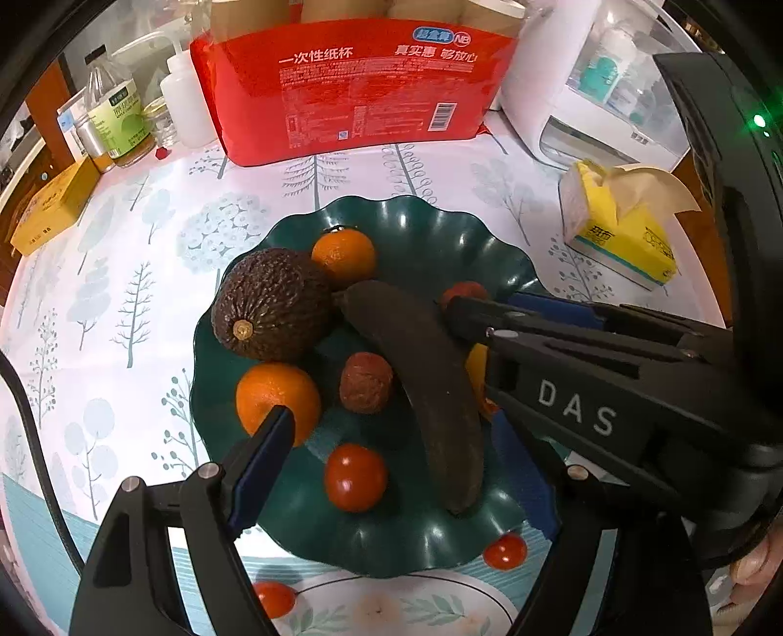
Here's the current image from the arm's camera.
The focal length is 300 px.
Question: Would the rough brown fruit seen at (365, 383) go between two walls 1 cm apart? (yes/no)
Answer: No

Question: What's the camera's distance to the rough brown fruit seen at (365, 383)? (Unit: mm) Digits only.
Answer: 146

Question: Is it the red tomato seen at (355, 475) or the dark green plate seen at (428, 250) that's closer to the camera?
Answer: red tomato

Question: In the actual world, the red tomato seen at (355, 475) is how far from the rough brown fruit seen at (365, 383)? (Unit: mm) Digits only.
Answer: 47

